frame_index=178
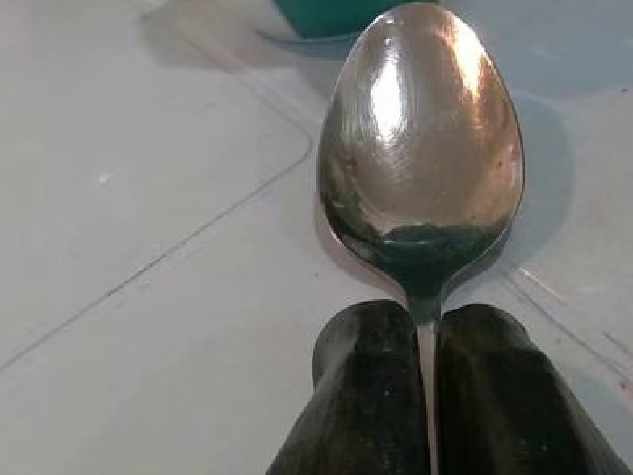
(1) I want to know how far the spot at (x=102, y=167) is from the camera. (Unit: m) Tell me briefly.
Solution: Estimated at 0.164 m.
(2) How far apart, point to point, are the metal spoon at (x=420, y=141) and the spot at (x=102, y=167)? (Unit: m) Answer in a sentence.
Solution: My estimate is 0.081 m.
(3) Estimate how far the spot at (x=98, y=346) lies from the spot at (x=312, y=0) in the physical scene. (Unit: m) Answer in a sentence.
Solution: I'd say 0.103 m.
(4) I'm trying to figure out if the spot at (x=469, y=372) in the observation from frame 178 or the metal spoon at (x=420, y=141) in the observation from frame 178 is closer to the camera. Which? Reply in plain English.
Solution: The spot at (x=469, y=372) in the observation from frame 178, it seems.
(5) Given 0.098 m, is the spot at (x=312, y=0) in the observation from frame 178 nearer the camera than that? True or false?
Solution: false
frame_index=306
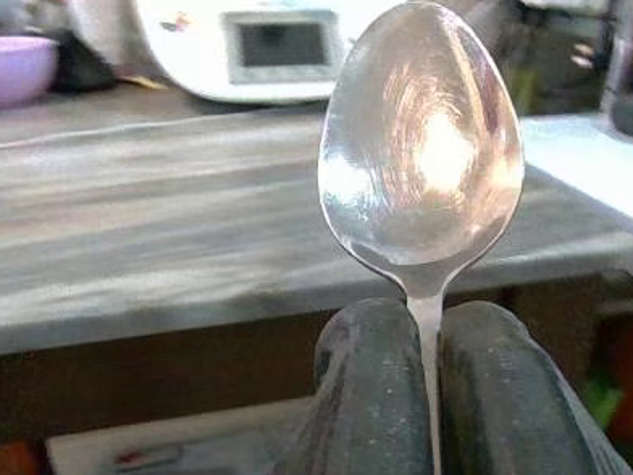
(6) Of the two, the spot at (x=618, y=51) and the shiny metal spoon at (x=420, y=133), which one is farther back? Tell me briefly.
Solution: the spot at (x=618, y=51)
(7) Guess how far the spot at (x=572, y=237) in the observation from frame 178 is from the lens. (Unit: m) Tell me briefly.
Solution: 0.123 m from the camera.
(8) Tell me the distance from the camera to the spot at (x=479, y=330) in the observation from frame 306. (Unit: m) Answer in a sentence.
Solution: It's 0.083 m away.
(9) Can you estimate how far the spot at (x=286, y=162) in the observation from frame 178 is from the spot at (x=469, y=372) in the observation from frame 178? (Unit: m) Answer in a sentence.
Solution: It's about 0.084 m.
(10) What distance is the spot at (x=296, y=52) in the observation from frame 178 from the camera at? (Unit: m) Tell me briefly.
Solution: 0.191 m, roughly.
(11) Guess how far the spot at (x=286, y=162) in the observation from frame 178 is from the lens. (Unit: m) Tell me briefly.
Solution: Somewhere near 0.150 m.
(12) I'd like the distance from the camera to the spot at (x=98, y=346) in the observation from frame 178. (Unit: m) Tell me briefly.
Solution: 0.124 m, roughly.
